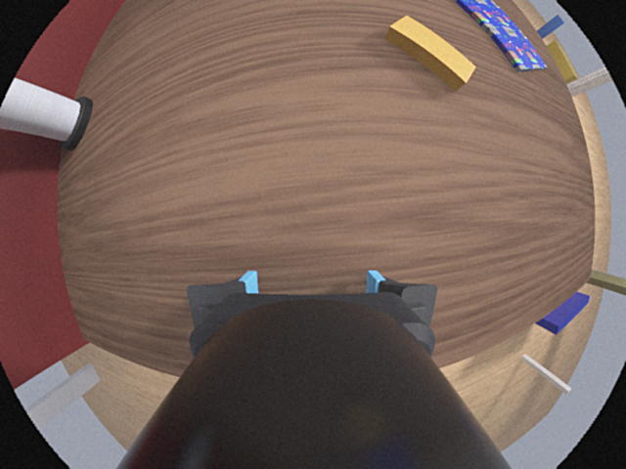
the depth at the block at (430, 52)? [centimetres] Leave out the unit. Answer: 11.7
Give me the range from the camera to pixel (442, 147). [centimetres] Leave out the unit. Answer: 14.5
What's the as-the-crow-flies distance from pixel (279, 106) to the block at (430, 52)? [centimetres] Leave out the unit. Answer: 15.1
Report the depth value at pixel (292, 15). [centimetres] Leave out the unit. Answer: 13.5
